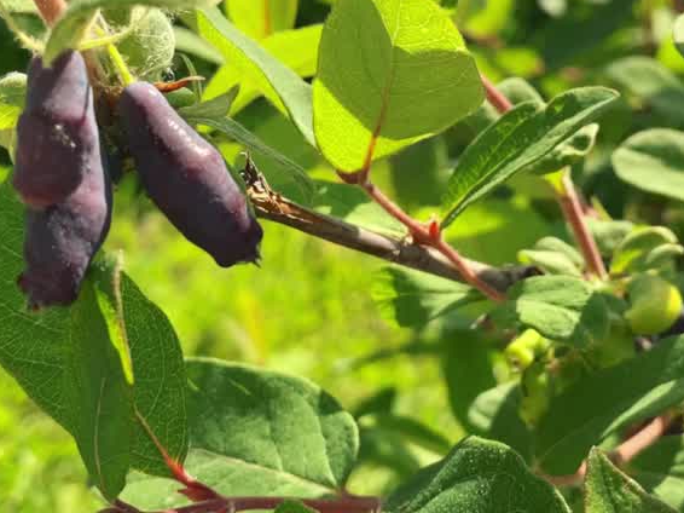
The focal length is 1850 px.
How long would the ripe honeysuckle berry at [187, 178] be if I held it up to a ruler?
2.3 centimetres

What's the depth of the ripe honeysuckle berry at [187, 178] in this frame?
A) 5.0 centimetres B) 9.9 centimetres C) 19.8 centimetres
C

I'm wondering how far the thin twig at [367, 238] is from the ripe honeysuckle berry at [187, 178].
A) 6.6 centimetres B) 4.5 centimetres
B

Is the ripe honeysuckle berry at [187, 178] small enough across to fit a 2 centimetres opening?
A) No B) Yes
B

